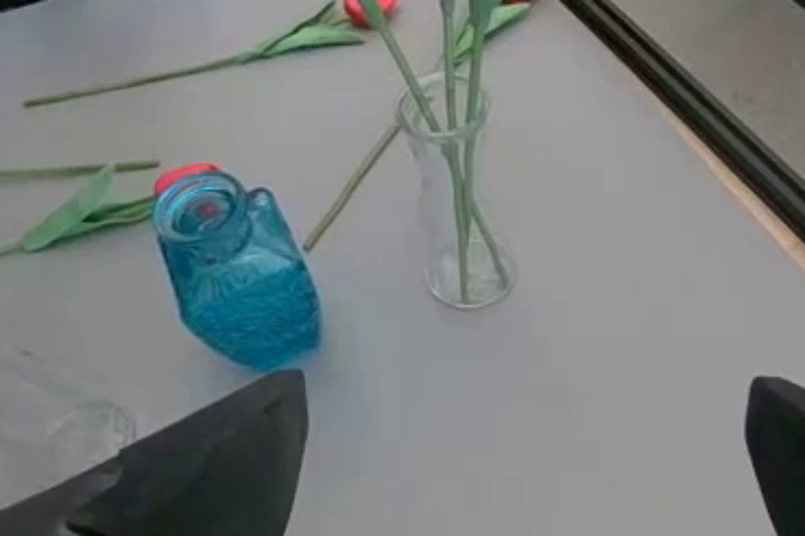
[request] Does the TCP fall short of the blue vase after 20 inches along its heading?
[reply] no
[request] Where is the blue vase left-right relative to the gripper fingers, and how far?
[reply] left: 4.8 inches
